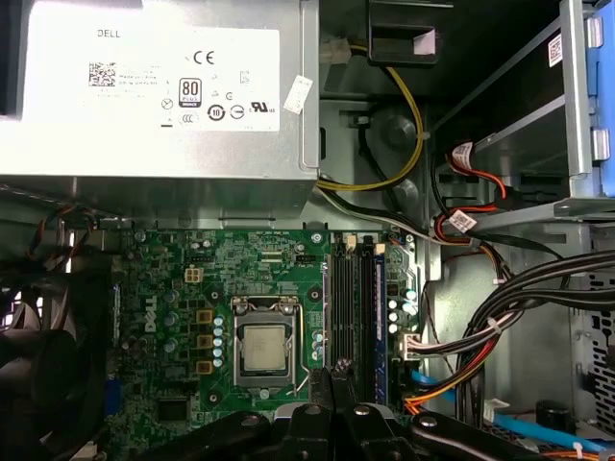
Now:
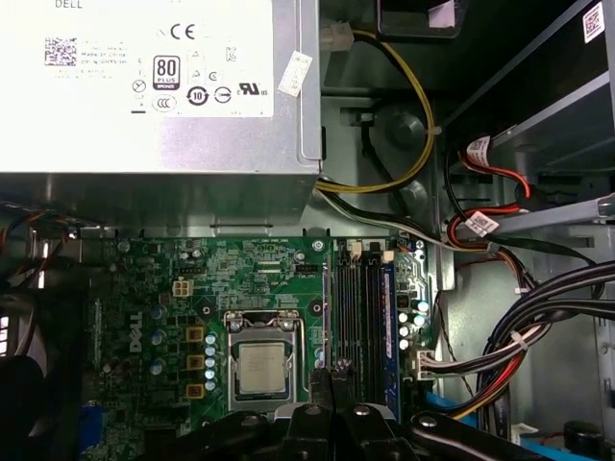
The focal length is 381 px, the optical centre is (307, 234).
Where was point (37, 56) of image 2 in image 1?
[82, 78]
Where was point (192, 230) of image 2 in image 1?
[202, 222]
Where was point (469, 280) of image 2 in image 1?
[455, 271]
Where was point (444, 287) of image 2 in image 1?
[431, 277]
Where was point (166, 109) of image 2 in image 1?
[190, 124]
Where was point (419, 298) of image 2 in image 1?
[408, 287]
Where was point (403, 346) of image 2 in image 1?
[392, 330]
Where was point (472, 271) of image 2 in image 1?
[458, 263]
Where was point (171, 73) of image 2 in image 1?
[194, 93]
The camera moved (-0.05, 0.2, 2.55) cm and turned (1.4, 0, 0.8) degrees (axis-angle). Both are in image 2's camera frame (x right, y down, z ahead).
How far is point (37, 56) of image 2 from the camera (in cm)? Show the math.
Match in image 1: (82, 78)
Lens distortion: small
Corrected for the turn = (82, 78) rotated by (-1.4, 0, -0.8) degrees = (82, 92)
Disparity in x = 82 - 37 = 45 px
Pixels from centre = 82 - 307 = -225 px
Depth = (focal length * move right - pixels from centre * move ahead) / disparity = (381 * (-0.05) - (-225) * 2.55) / 45 = (-19.05 - (-573.75)) / 45 = 554.7 / 45 = 12.3 cm
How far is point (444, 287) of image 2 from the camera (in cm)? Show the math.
Match in image 1: (431, 277)
Lens distortion: small
Corrected for the turn = (431, 277) rotated by (-1.4, 0, -0.8) degrees = (432, 285)
Disparity in x = 432 - 444 = -12 px
Pixels from centre = 432 - 307 = 125 px
Depth = (focal length * move right - pixels from centre * move ahead) / disparity = (381 * (-0.05) - 125 * 2.55) / (-12) = (-19.05 - 318.75) / (-12) = -337.8 / (-12) = 28.2 cm
